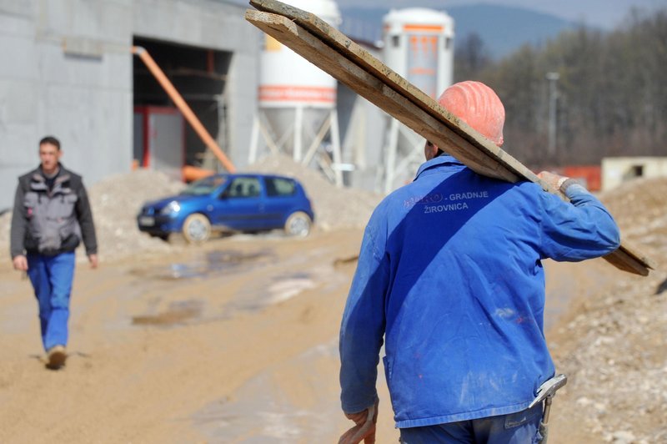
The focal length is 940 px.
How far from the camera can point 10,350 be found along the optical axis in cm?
978

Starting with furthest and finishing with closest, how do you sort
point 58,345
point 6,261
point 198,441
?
1. point 6,261
2. point 58,345
3. point 198,441

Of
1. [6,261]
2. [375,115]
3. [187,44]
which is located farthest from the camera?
[375,115]

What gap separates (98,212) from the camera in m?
23.5

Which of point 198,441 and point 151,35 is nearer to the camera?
point 198,441

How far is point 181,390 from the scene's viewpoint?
7.97 m

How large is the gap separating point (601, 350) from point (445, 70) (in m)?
34.1

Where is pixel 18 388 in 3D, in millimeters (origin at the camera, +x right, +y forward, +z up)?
(-2611, 7824, -1380)

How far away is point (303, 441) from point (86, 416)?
1.74m

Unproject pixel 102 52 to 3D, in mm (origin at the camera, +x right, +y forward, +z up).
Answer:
(-6597, 26891, 4838)

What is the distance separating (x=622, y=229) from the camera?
74.6ft

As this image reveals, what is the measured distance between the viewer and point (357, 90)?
127 inches

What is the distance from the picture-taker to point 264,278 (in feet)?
52.4

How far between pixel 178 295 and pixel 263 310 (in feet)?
6.78

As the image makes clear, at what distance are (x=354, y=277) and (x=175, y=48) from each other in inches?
1344

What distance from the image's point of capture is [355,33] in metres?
47.3

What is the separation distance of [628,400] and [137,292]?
8.98 m

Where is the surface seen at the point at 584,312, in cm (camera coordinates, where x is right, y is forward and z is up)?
(305, 1147, -110)

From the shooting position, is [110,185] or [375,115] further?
[375,115]

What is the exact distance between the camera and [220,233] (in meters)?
23.1

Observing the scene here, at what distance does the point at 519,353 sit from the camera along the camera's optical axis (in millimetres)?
3248

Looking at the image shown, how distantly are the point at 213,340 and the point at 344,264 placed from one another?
7133 mm

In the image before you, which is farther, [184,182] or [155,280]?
[184,182]
